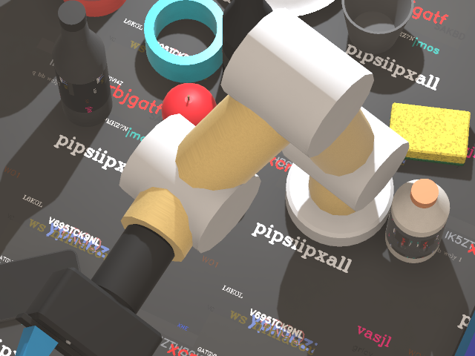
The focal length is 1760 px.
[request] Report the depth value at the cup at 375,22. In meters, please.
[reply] Roughly 2.15 m from the viewpoint.
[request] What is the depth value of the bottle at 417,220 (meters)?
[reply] 1.94 m or so.
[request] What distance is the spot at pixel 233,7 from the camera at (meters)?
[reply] Close to 1.97 m.
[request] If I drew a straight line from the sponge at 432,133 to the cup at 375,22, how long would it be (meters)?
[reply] Around 0.17 m, point to point.
